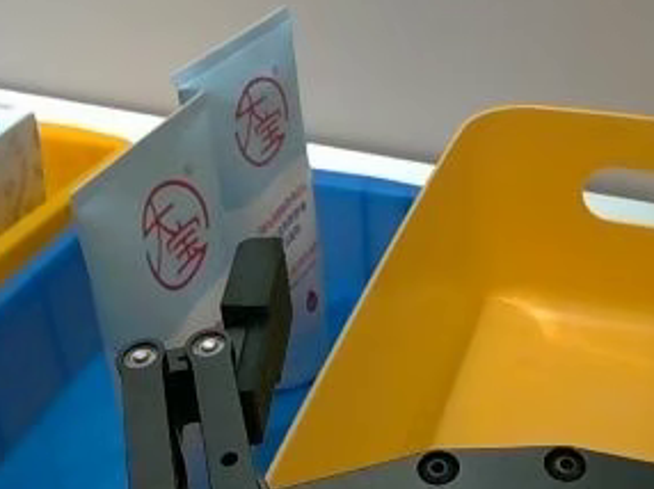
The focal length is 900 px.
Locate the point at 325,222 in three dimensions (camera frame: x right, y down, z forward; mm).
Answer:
(0, -13, 500)

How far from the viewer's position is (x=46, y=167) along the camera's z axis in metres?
0.567

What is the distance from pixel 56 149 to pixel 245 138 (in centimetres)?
23.0

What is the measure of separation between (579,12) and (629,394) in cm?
21.3

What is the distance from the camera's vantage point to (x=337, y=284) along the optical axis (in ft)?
1.695

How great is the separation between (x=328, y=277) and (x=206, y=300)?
0.156m

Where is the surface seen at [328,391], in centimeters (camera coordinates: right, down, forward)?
(0.1, 4.3, 27.3)

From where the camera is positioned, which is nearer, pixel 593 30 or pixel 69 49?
pixel 593 30

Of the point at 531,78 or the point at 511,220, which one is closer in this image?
the point at 511,220

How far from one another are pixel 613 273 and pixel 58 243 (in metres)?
0.271

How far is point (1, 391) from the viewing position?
42.8 cm

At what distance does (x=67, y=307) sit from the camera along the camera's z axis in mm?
460

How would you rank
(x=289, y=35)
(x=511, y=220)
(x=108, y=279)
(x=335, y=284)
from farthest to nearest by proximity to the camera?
(x=335, y=284) > (x=511, y=220) > (x=289, y=35) > (x=108, y=279)

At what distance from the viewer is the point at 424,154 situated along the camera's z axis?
59.9cm

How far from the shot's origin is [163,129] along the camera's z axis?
0.324 m

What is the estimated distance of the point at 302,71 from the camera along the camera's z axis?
1.981ft

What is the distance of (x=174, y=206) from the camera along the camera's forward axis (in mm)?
338

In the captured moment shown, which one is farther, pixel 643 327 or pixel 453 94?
pixel 453 94

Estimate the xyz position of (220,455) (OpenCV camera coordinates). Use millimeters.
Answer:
(-16, 32, 146)

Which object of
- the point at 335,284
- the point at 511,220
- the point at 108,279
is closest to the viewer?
the point at 108,279

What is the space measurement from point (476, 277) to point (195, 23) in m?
0.294

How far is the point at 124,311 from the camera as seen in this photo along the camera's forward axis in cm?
32.6

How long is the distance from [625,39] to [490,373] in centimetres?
20.3
